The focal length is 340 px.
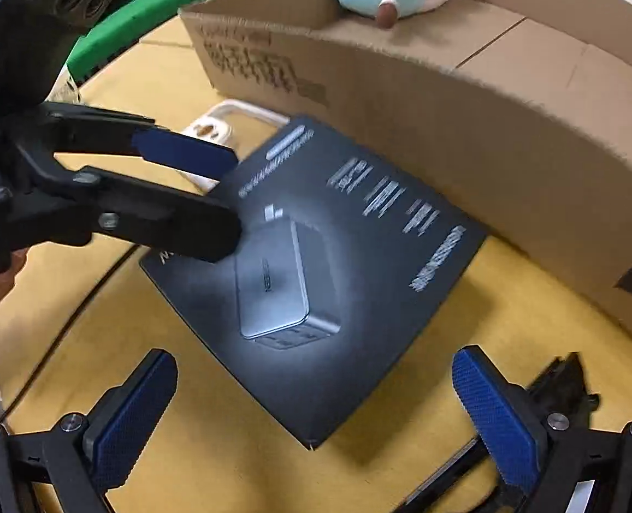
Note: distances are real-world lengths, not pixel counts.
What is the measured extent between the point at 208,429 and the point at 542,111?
0.604 ft

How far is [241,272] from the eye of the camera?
0.111 meters

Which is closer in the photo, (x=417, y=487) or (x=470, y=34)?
(x=417, y=487)

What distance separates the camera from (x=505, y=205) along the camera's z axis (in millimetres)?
128

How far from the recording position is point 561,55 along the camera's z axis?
217 millimetres

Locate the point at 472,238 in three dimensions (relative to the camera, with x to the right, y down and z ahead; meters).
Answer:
(0.054, -0.006, 0.108)

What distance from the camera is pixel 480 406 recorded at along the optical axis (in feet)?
0.276

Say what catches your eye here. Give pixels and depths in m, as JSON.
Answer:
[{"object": "yellow bench", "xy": [477, 310], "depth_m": 0.141}]

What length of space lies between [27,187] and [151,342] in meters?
0.123

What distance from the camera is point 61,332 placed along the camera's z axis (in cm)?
18.6

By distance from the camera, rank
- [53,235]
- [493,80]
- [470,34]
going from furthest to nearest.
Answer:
1. [470,34]
2. [493,80]
3. [53,235]

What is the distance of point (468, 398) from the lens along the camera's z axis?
0.093 m

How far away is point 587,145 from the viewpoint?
0.073 m

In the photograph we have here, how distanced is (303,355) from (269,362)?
0.43 inches

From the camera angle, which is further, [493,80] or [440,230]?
[493,80]

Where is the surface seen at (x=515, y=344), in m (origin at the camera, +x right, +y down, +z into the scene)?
(0.089, 0.040, 0.129)

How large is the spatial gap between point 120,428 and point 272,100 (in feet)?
0.671

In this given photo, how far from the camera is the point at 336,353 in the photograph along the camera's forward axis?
99mm
